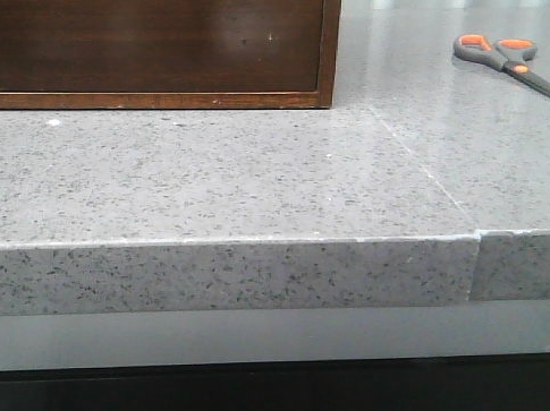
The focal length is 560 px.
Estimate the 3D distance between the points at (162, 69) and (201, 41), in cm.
3.5
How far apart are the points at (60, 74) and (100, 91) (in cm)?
3.1
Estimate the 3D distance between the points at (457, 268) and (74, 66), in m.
0.286
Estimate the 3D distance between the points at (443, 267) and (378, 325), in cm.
5.7
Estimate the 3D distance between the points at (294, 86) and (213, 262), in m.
0.193
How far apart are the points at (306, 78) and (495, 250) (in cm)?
18.9
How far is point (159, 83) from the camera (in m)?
0.414
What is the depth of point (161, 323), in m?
0.296
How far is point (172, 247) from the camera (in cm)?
25.9
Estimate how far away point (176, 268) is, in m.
0.262
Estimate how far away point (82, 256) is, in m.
0.257
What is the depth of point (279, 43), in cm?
40.1
